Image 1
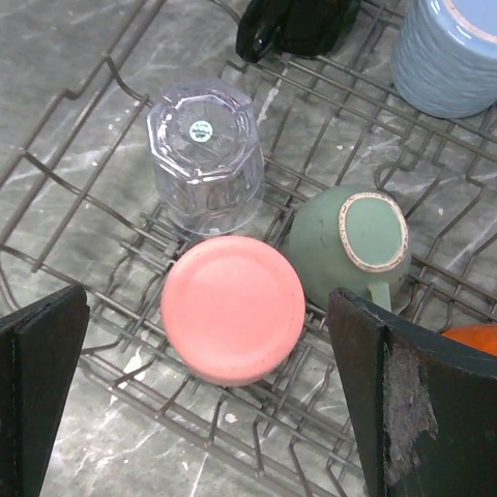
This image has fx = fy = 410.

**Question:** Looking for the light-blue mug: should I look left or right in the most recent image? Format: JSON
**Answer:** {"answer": "right"}

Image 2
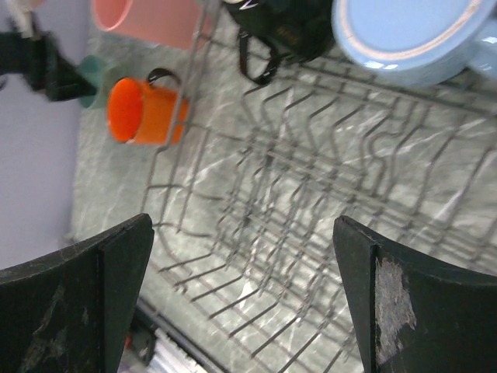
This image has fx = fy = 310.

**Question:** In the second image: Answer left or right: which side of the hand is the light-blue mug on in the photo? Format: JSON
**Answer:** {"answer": "right"}

